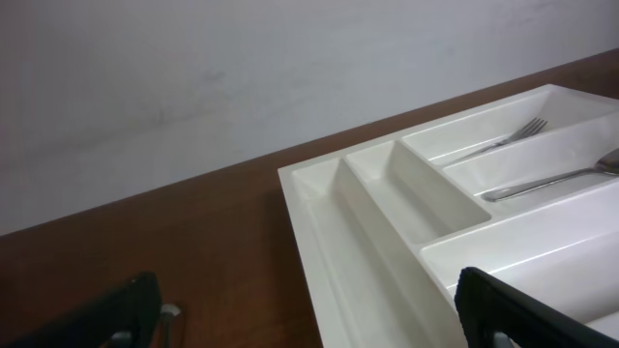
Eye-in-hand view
- jaw tips to the spoon forward along the approach axis: 250mm
- the tray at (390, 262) left/right of gripper: right
- the spoon side-to-side offset from the gripper axis: right: 220mm
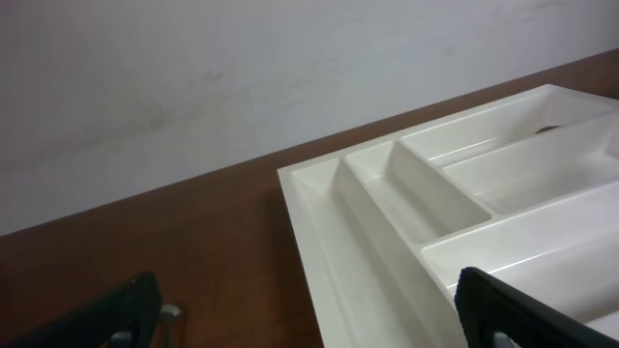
- jaw tips to the tray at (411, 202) forward along the approach axis: 268mm
- the tray left/right of gripper: right
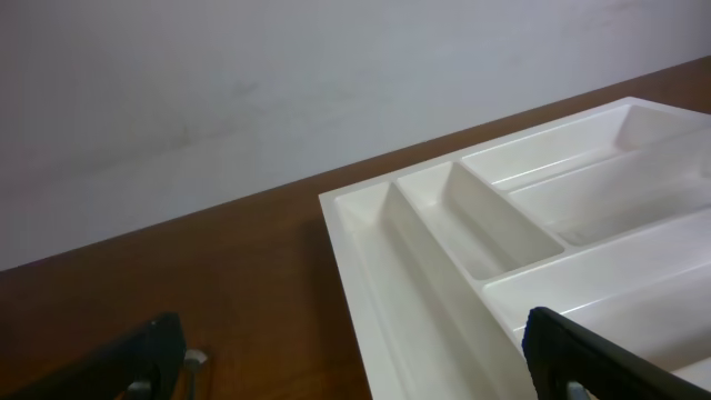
- jaw tips to the tray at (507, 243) forward along the approach axis: 225mm
- the tray left/right of gripper: right
